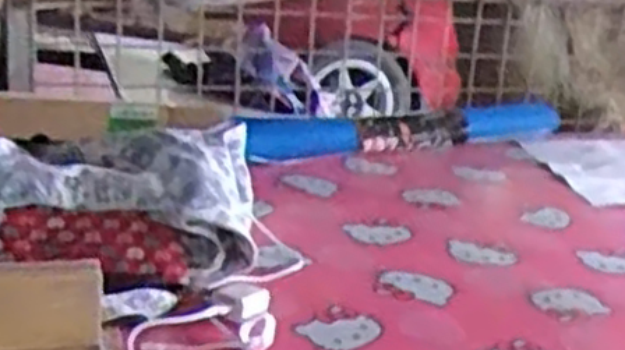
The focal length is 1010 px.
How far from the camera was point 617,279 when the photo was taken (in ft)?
3.60

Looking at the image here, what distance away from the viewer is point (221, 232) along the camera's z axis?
96.1cm

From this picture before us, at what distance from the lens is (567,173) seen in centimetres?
145.5

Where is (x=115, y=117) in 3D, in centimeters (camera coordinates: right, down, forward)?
(-20.9, -6.0, 110.3)

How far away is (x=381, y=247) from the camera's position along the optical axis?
112.5cm

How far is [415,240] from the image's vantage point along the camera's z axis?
3.786 ft

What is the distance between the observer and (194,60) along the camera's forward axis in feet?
5.76

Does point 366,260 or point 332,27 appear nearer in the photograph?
point 366,260

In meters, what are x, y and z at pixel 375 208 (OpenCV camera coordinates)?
(0.078, 0.041, 1.229)

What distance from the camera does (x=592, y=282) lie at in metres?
1.07

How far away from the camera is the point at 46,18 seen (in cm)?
177.5

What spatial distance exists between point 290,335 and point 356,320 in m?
0.07

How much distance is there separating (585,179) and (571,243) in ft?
0.98

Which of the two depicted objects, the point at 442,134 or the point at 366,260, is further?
the point at 442,134

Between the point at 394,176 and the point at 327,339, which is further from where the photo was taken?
the point at 394,176

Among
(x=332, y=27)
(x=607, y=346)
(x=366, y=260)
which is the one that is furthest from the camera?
(x=332, y=27)

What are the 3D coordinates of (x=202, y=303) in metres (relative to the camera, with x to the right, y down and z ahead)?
(-0.097, 0.115, 0.908)

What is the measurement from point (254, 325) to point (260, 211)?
0.29 m

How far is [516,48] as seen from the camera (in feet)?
5.39

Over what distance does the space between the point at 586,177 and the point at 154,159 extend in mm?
693

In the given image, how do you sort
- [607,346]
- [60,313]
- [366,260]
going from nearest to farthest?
1. [60,313]
2. [607,346]
3. [366,260]

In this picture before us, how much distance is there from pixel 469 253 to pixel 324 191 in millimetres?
248

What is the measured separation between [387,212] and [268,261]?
0.23 meters
